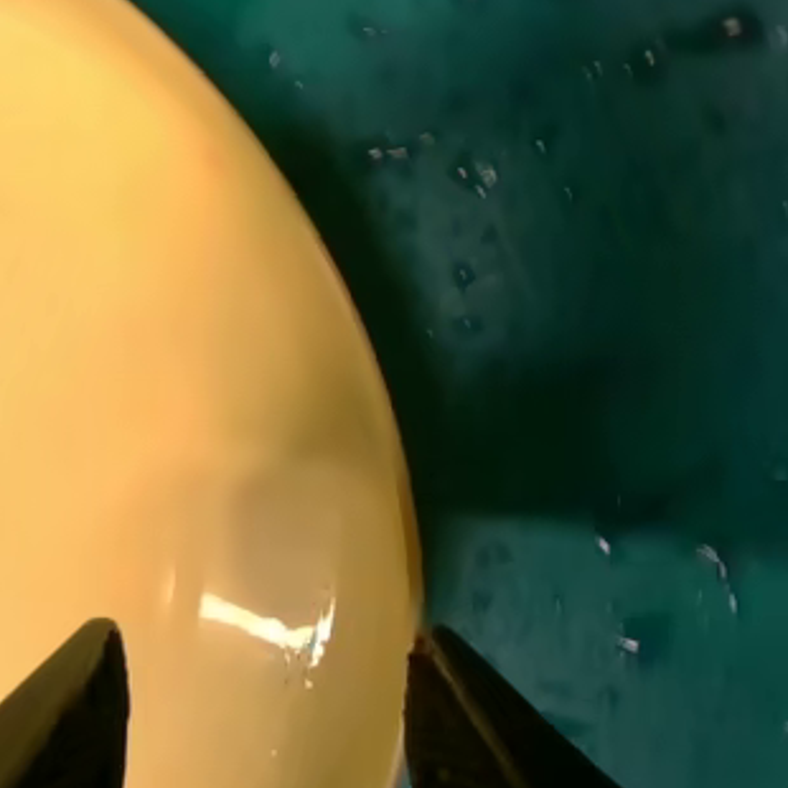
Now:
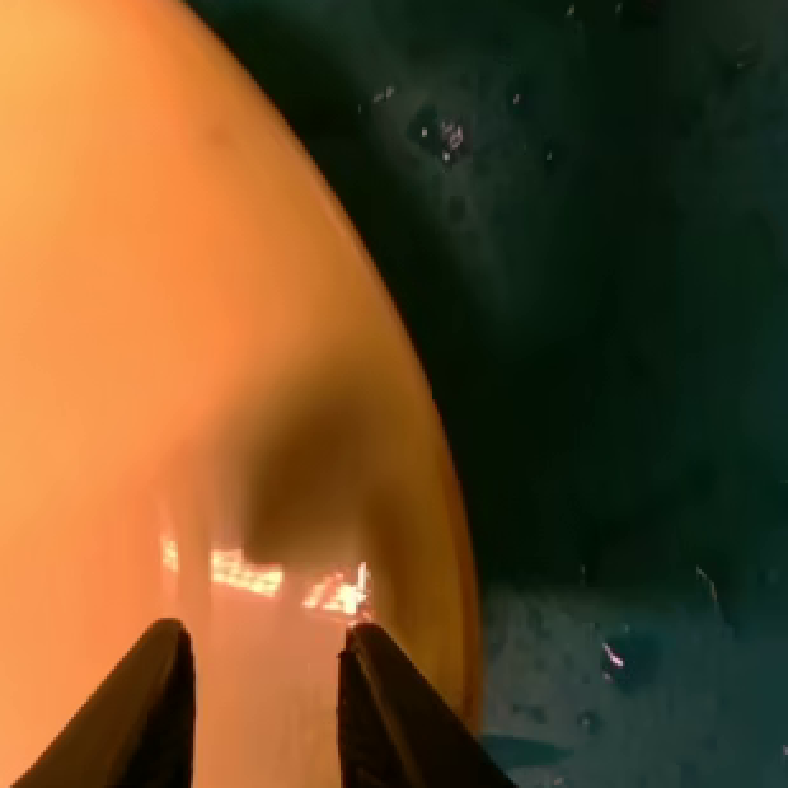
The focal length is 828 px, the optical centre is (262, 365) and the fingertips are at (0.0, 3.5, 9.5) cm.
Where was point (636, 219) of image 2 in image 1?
[644, 245]
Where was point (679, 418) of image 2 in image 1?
[686, 416]
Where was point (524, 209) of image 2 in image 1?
[549, 237]
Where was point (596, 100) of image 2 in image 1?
[607, 144]
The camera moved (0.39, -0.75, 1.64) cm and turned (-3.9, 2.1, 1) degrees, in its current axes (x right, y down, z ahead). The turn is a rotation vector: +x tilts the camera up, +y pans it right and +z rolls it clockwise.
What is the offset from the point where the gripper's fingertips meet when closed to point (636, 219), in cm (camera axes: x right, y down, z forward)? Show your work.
In image 1: (644, 245)
Lens distortion: small
With the camera's turn undone = (644, 245) rotated by (3.9, -2.1, -1) degrees = (610, 183)
Parallax in y = 183 - 219 = -36 px
Pixels from centre = 183 - 365 = -182 px
Depth = (focal length * move down - pixels from centre * move ahead) / parallax = (828 * (-0.75) - (-182) * 1.64) / (-36) = (-621 - (-298.48)) / (-36) = -322.52 / (-36) = 9.0 cm
Right of the camera = (x - centre x) * depth / focal length = (636 - 262) * 9.0 / 828 = 4.1 cm
Down from the camera = (y - centre y) * depth / focal length = (219 - 365) * 9.0 / 828 = -1.6 cm
Offset = (right, down, depth) - fingertips = (4.1, -1.6, 9.0) - (0.0, 3.5, 9.5) = (4.1, -5.1, -0.5) cm
Between the fingers? no
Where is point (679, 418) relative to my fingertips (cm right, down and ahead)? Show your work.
In image 1: (686, 416)
Lens distortion: small
With the camera's turn undone = (686, 416) rotated by (3.9, -2.1, -1) degrees = (648, 352)
Parallax in y = 352 - 418 = -66 px
Pixels from centre = 352 - 365 = -13 px
Depth = (focal length * move down - pixels from centre * move ahead) / parallax = (828 * (-0.75) - (-13) * 1.64) / (-66) = (-621 - (-21.32)) / (-66) = -599.68 / (-66) = 9.1 cm
Right of the camera = (x - centre x) * depth / focal length = (679 - 262) * 9.1 / 828 = 4.6 cm
Down from the camera = (y - centre y) * depth / focal length = (418 - 365) * 9.1 / 828 = 0.6 cm
Offset = (right, down, depth) - fingertips = (4.6, 0.6, 9.1) - (0.0, 3.5, 9.5) = (4.6, -2.9, -0.4) cm
Between the fingers? no
